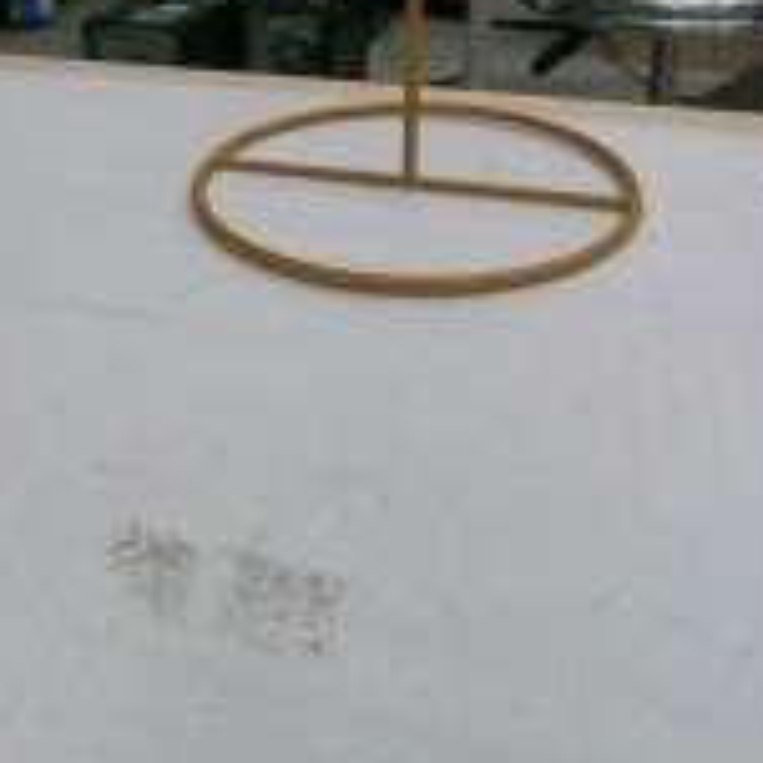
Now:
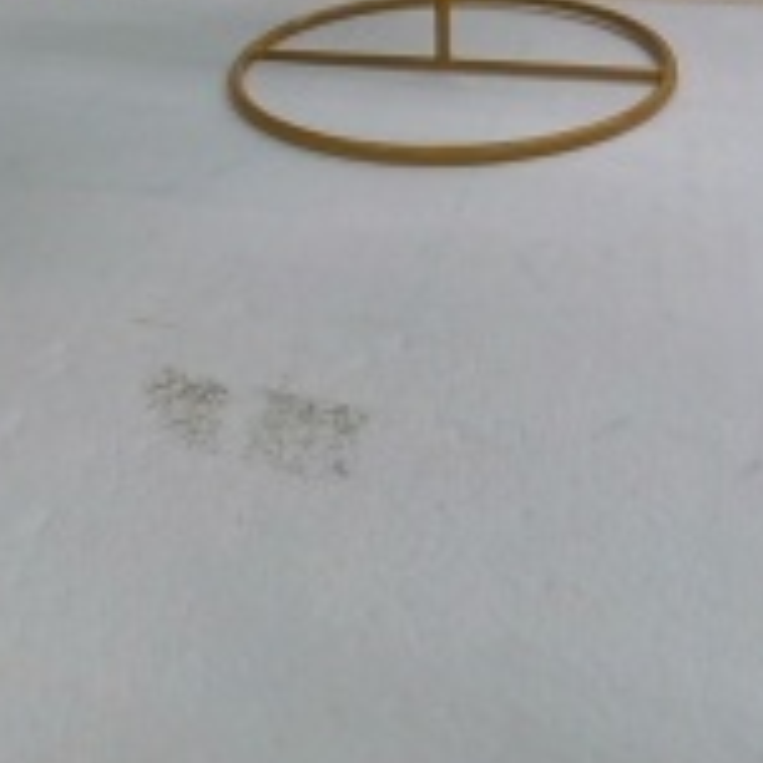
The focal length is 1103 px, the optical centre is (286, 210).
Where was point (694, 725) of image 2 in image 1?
out of view
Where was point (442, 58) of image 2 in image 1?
[408, 175]
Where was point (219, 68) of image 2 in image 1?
[182, 175]
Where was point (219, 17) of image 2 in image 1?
[180, 116]
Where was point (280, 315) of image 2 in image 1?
[249, 464]
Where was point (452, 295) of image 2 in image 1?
[426, 446]
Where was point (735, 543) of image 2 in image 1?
[729, 745]
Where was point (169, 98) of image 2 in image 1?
[129, 207]
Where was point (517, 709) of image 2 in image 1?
out of view
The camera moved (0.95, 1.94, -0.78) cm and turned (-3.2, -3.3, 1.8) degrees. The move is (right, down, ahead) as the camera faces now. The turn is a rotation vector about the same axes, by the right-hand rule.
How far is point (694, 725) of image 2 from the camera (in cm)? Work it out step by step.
In image 1: out of view, so can't triangulate
Estimated depth ~ 16.2 cm
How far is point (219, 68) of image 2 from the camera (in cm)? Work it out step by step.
In image 1: (182, 175)
Lens distortion: small
With the camera's turn undone = (182, 175) rotated by (3.2, 3.3, -1.8) degrees = (244, 116)
Disparity in y = 116 - 68 = 48 px
Pixels from centre = 116 - 210 = -94 px
Depth = (focal length * move down - pixels from centre * move ahead) / disparity = (1103 * 1.94 - (-94) * (-0.78)) / 48 = (2139.82 - 73.32) / 48 = 2066.5 / 48 = 43.1 cm
